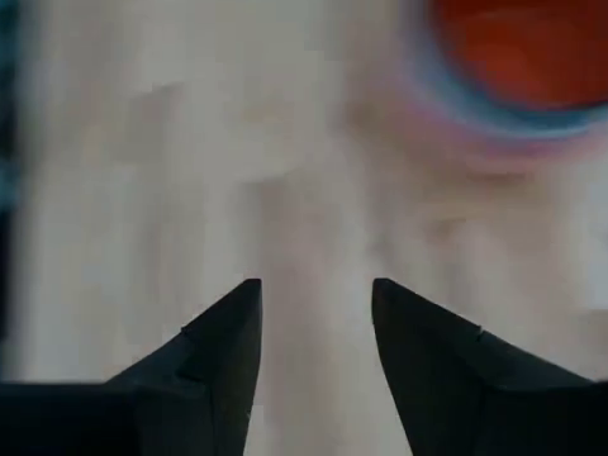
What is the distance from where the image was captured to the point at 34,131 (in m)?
0.347

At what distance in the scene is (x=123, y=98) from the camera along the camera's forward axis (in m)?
0.352

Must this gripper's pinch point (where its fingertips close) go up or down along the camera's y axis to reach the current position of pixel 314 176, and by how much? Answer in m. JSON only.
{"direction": "up", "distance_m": 0.059}

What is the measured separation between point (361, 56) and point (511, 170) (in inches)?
5.98

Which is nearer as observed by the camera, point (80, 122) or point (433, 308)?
point (433, 308)

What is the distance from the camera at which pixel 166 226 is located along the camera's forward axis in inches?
12.51

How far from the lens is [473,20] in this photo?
0.294 metres

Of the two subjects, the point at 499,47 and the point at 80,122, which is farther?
the point at 80,122

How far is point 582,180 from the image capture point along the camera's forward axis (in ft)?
1.033

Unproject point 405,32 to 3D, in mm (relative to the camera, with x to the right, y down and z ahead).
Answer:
(87, -167, 356)

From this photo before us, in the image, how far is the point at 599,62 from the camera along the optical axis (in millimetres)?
265

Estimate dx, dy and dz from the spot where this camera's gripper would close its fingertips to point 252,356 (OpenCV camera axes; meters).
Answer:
(-0.016, 0.009, -0.022)

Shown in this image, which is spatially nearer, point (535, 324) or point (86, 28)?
point (535, 324)

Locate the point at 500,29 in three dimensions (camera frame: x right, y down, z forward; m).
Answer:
(0.138, -0.139, 0.295)

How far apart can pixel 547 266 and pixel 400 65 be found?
194mm

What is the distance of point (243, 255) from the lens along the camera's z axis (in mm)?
309

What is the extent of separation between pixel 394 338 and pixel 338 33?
1.081ft

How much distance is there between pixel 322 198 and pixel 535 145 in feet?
0.471

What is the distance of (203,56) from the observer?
0.359 m

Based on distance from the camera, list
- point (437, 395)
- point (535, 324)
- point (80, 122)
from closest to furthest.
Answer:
point (437, 395), point (535, 324), point (80, 122)

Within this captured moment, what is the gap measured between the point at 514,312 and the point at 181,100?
307 mm

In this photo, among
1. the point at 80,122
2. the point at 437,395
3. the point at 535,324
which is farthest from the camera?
the point at 80,122

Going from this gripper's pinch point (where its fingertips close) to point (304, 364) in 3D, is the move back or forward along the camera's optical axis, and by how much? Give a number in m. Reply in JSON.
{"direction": "forward", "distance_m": 0.178}

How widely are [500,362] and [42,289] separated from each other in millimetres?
340

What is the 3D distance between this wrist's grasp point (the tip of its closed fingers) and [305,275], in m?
0.195

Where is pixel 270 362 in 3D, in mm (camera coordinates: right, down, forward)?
(-24, 95, 289)

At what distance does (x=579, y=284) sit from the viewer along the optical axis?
0.969 feet
